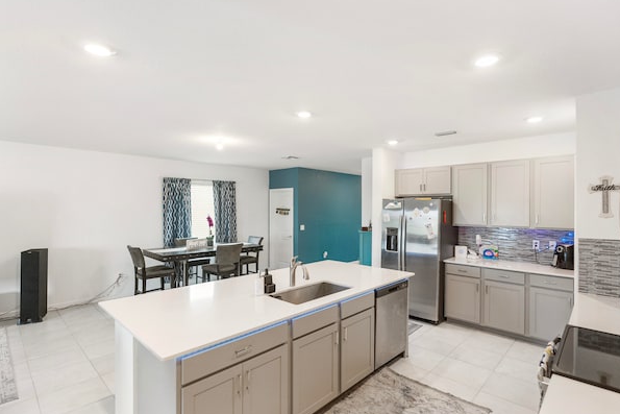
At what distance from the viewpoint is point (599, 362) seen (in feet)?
4.73

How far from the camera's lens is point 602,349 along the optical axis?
1572 millimetres

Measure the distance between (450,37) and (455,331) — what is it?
355cm

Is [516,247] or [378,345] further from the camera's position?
[516,247]

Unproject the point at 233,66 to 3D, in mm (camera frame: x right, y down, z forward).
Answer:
(-493, -915, 2070)

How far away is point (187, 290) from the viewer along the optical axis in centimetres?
258

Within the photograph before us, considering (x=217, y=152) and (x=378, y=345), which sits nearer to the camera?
(x=378, y=345)

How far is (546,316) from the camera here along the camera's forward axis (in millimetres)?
3440

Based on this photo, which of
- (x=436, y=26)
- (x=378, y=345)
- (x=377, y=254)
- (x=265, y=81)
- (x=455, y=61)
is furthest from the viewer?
(x=377, y=254)

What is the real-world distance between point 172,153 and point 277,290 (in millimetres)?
3785

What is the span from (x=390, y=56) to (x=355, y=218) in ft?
21.8

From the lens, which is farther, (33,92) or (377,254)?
(377,254)

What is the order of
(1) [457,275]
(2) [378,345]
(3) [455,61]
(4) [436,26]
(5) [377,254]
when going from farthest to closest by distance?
(5) [377,254] → (1) [457,275] → (2) [378,345] → (3) [455,61] → (4) [436,26]

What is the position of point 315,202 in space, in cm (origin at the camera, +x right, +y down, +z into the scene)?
(13, -10, 738)

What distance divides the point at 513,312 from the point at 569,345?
2.34 meters

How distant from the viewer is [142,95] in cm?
261

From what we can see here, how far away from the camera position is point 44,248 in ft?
14.9

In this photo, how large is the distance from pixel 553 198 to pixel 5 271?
23.4 ft

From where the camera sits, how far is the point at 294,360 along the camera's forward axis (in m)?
2.11

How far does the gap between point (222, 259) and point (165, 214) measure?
5.54ft

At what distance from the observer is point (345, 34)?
169 centimetres

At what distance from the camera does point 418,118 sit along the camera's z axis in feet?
10.5

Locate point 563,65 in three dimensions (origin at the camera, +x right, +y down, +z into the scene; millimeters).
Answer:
(1623, -907, 2005)
